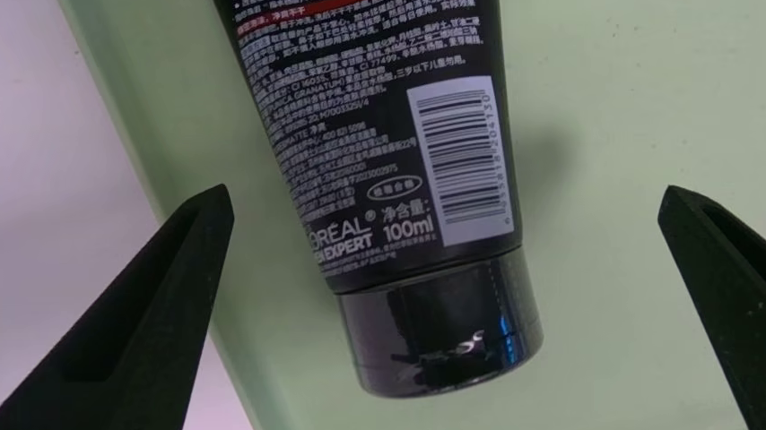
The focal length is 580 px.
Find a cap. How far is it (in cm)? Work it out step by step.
Position in the image: (442, 326)
Edges: (353, 353), (535, 306)
Apparent size = sqrt((535 - 353)^2 + (353 - 306)^2) = 188 px
Physical size: about 4.4 cm
Distance = focal length * physical size / apparent size = 580 * 4.4 / 188 = 13.6 cm
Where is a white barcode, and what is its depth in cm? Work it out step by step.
Position in the image: (454, 104)
Edges: (448, 81), (482, 237)
Apparent size = sqrt((482 - 448)^2 + (237 - 81)^2) = 160 px
Physical size: about 3.6 cm
Distance = focal length * physical size / apparent size = 580 * 3.6 / 160 = 13.1 cm
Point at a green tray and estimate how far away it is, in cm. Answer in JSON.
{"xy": [741, 28], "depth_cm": 14.9}
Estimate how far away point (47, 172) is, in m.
0.177
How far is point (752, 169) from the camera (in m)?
0.158
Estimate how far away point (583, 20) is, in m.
0.152
